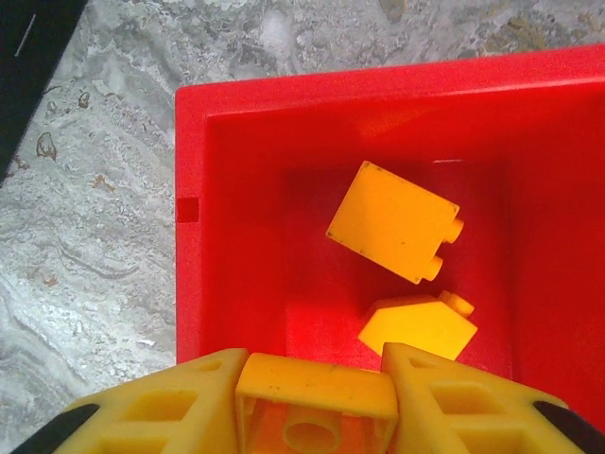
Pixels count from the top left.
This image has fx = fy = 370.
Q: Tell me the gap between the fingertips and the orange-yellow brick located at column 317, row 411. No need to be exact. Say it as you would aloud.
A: eighteen millimetres
